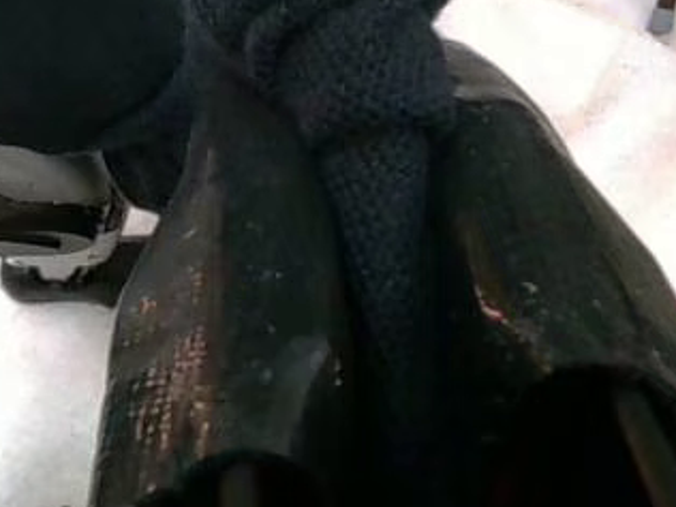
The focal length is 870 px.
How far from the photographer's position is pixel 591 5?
96.0cm

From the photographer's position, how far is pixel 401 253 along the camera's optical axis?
0.206 ft

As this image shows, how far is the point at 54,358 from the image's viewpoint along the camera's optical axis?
2.559 ft

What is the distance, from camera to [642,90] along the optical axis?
0.934 metres

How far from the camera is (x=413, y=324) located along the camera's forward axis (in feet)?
0.205

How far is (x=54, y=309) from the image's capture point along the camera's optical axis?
0.794 metres

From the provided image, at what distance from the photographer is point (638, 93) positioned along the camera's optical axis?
933mm

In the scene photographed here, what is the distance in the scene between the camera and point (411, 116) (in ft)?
0.212

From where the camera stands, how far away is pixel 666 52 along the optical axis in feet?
3.115

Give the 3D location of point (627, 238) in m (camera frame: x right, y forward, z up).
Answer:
(0.021, 0.064, 0.001)
